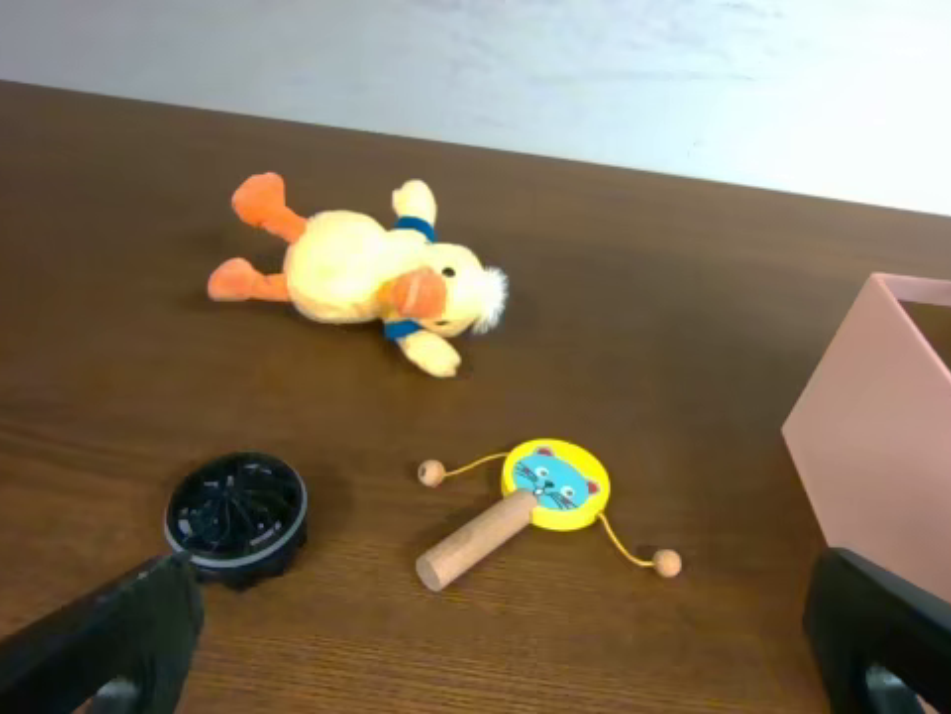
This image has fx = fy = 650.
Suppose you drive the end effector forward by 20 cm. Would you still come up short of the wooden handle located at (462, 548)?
no
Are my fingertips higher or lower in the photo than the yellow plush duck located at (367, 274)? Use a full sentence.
The fingertips are lower in the photo.
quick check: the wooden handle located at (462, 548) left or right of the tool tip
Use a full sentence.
Relative to the gripper, the wooden handle located at (462, 548) is on the left.
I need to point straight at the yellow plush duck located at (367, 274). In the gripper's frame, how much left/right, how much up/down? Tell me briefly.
You'd move 2.9 in to the left and 1.5 in down.
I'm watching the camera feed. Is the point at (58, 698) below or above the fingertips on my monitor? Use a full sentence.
The point at (58, 698) appears below the fingertips in the picture.
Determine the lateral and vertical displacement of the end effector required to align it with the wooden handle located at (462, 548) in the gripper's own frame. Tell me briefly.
Go 0.7 in to the left and 4.1 in down.
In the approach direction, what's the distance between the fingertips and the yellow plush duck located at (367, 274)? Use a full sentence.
The approach depth from the fingertips to the yellow plush duck located at (367, 274) is about 9.9 in.
